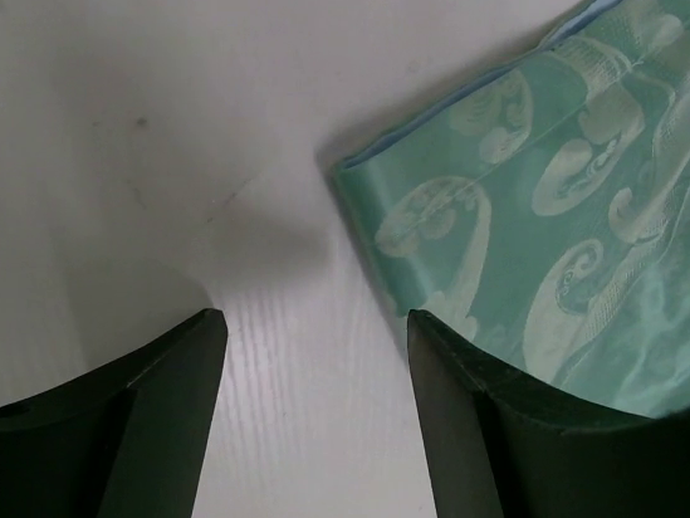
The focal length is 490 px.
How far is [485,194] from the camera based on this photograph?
0.173 metres

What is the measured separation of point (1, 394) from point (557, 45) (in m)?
0.208

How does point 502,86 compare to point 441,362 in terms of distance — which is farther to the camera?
point 502,86

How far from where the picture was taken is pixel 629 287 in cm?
24.8

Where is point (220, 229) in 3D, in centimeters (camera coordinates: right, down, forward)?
(-3.6, -0.8, 14.1)

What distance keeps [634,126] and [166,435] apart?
21.1cm

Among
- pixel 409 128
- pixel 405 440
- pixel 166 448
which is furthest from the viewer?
pixel 405 440

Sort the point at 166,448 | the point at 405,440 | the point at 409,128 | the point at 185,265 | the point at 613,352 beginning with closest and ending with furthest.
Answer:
the point at 166,448 < the point at 185,265 < the point at 409,128 < the point at 405,440 < the point at 613,352

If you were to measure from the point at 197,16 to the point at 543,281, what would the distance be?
163 mm

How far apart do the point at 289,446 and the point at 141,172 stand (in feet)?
0.357

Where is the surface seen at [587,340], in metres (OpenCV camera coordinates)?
(0.120, 0.040, 0.244)

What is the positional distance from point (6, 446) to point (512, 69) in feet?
0.568

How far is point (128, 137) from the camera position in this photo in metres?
0.121

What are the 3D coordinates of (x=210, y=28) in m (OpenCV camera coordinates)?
(-0.034, -0.059, 0.125)

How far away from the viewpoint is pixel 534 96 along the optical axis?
6.79 inches

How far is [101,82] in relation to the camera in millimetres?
114

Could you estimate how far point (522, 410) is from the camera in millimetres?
72

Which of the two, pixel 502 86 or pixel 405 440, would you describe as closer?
pixel 502 86

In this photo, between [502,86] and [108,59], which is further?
[502,86]

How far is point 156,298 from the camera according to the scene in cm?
13.5

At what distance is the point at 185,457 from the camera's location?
109mm

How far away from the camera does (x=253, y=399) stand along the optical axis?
0.162 m

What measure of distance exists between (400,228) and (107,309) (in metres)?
0.089
